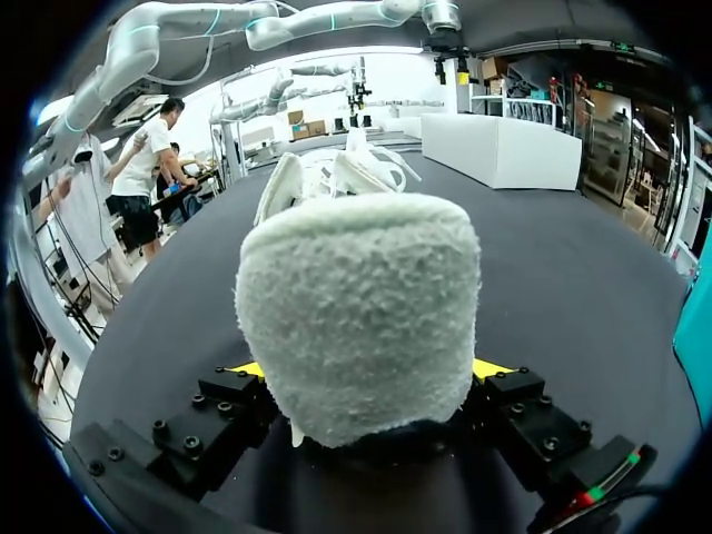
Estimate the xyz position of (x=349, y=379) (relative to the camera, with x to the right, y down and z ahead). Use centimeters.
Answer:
(-0.6, 2.9, 5.9)

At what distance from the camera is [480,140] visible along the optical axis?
0.367 m

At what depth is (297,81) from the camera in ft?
5.328

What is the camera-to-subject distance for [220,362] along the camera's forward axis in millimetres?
137

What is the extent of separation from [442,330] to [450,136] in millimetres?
562

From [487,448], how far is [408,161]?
650 millimetres

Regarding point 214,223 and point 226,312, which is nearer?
point 226,312

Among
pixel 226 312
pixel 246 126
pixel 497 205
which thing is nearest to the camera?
pixel 226 312

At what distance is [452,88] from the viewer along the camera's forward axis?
3.272 m

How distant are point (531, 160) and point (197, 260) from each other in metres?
0.605

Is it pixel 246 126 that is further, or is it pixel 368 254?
pixel 246 126

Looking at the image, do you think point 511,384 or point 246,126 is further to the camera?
point 246,126

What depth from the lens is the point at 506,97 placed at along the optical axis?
2485mm

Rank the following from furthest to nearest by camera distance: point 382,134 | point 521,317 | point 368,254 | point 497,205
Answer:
point 382,134, point 497,205, point 521,317, point 368,254

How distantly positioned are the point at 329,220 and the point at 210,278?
9.75 inches

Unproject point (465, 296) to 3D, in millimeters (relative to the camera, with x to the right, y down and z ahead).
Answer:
(25, 6, 60)

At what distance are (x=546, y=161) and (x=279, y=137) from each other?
14.647ft

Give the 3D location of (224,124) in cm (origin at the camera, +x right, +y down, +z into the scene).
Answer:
(-115.8, -116.9, 126.3)

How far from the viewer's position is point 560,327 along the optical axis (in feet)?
0.437

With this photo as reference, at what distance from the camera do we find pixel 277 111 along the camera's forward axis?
130.5 cm

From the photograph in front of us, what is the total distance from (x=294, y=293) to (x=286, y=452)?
3.75 inches

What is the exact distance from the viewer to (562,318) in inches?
5.47

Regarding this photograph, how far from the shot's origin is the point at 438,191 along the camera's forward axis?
369 mm
